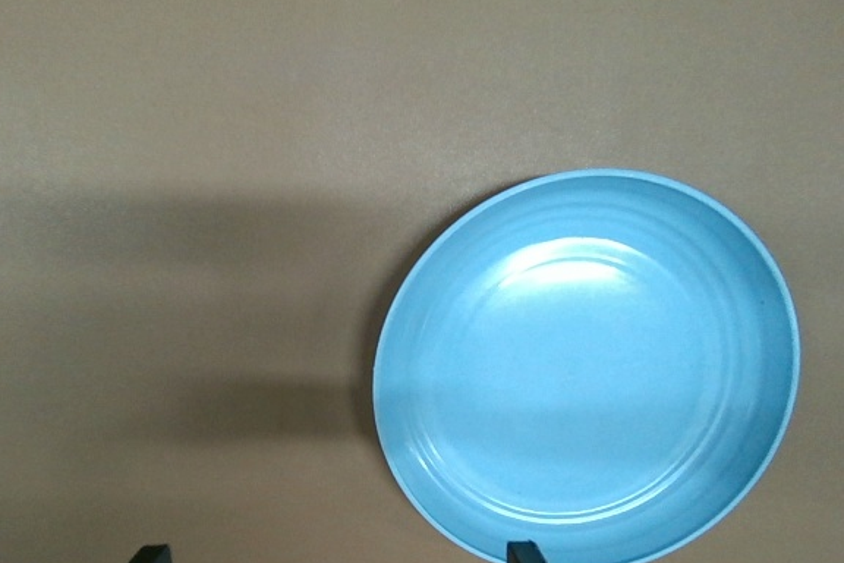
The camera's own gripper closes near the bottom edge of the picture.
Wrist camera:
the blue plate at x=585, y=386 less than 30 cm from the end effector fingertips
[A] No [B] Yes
[B] Yes
